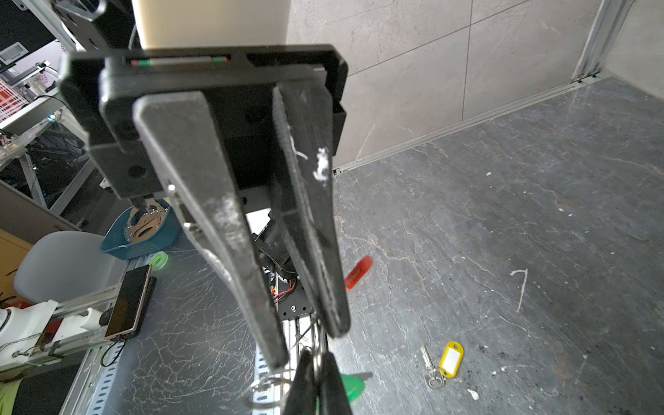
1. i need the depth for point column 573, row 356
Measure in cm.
33.7
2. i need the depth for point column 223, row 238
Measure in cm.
7.0
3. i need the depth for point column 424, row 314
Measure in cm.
41.5
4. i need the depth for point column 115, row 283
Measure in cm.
68.1
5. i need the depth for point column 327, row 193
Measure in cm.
8.6
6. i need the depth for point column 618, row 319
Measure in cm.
34.7
